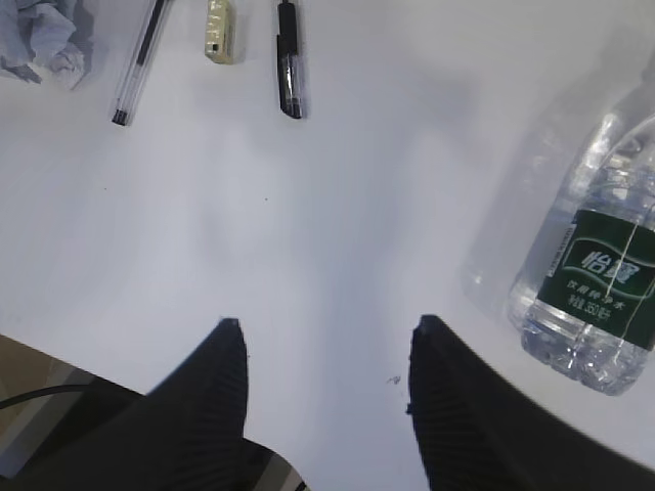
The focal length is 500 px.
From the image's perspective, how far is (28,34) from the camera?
0.948 ft

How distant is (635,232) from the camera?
243 mm

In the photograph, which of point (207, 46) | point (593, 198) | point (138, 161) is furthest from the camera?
point (138, 161)

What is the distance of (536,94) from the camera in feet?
0.98

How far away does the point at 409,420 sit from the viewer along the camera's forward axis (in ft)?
1.03

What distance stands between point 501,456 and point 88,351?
1.072ft

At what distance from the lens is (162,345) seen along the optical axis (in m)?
0.33

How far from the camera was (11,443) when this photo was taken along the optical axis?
64.3 centimetres

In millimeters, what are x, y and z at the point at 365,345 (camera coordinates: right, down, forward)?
(23, 75, 315)

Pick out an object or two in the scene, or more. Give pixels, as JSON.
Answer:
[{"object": "water bottle", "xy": [598, 286]}]

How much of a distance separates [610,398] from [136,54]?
1.177ft

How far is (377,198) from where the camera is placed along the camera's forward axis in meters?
0.31

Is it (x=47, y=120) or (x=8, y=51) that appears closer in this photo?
(x=8, y=51)

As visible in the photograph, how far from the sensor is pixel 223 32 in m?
0.29

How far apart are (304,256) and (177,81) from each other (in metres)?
0.14

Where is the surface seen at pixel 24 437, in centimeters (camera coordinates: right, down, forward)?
(-39.4, 27.2, 65.1)

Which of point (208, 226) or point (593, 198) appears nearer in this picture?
point (593, 198)

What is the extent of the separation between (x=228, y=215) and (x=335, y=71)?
0.367ft
